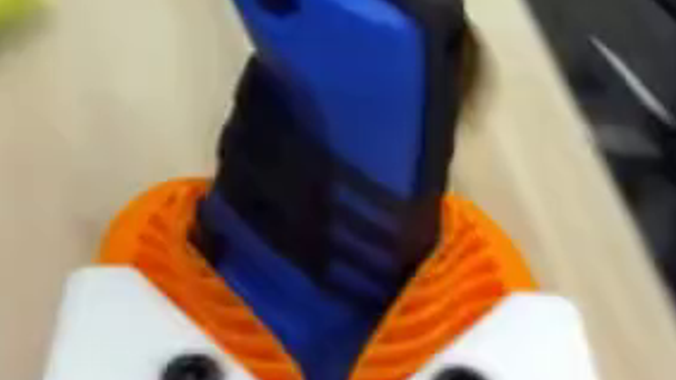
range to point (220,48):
62 centimetres.
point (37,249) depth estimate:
50 centimetres.
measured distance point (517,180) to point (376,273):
51 centimetres.
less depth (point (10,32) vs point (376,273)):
Point (376,273).
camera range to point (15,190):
52 centimetres.
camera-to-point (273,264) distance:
17 centimetres.
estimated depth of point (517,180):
66 centimetres.
